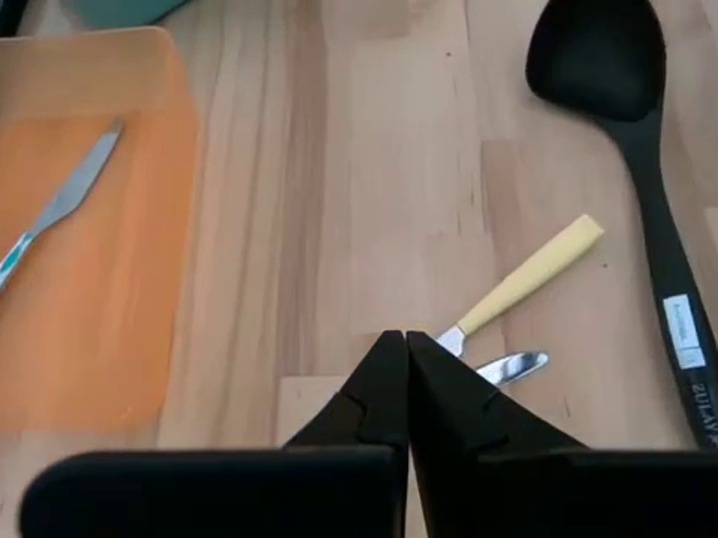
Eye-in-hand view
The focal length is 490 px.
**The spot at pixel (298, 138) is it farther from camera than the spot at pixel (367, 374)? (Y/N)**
Y

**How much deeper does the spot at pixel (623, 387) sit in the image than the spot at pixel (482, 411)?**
207 mm

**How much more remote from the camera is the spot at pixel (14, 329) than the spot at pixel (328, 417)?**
248 mm

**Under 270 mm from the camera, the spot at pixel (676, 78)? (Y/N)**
N

